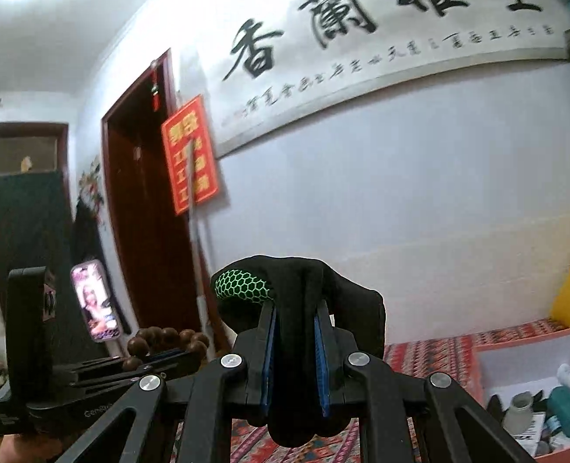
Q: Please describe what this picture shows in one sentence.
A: A black gripper holds a limp black item with a green patterned patch in a white-walled room, with a large framed work of Chinese calligraphy, a wooden door frame and a white box of assorted items in view.
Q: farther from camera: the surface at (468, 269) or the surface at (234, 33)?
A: I'd go with the surface at (234, 33).
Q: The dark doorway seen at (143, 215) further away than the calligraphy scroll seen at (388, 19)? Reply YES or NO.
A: YES
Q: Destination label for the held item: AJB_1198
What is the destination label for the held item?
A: AJB_1198
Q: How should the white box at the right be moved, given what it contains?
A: It should be kept level and moved slowly so that the loose items inside do not spill.
